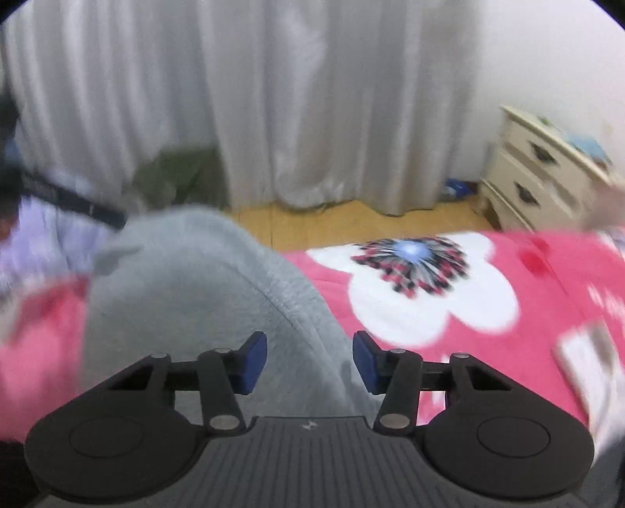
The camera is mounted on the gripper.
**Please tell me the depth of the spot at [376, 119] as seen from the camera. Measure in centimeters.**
~98.9cm.

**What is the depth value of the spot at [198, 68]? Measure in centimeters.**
~77.6cm.

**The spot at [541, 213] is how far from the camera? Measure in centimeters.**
~82.1cm.

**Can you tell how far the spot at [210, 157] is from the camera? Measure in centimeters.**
~99.4cm.

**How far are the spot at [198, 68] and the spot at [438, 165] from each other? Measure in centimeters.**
~101.1cm.

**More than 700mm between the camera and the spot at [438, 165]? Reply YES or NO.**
YES.

